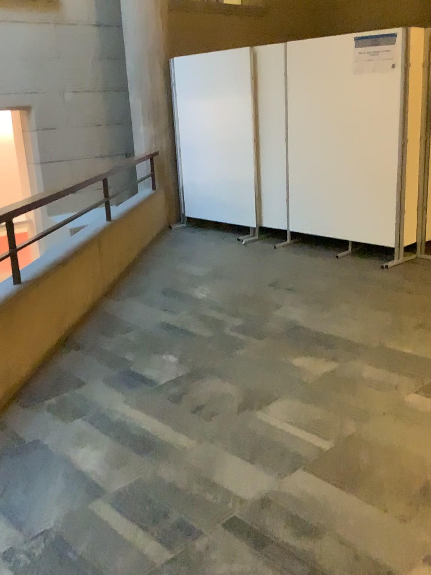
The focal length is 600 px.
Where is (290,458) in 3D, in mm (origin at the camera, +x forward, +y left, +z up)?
(2536, -314, -713)

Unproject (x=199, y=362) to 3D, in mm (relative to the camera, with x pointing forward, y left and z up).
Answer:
(3511, 89, -434)

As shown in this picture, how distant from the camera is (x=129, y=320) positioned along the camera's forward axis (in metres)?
4.23

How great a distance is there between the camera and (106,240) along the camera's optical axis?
16.3ft

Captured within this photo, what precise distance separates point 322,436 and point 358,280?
7.66 feet

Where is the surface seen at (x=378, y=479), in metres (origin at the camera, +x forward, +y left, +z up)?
(2.36, -0.63, -0.74)

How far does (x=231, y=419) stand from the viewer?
9.45ft

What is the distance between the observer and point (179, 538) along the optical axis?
212 cm

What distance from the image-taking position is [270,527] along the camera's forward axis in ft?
7.04

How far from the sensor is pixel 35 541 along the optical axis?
215 cm

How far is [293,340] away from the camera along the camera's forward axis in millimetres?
3738

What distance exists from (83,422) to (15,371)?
0.57 m

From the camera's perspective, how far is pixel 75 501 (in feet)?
7.69

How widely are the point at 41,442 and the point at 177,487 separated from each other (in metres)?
0.74

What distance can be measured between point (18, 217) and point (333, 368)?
1994 mm

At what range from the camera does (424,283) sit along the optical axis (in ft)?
15.3
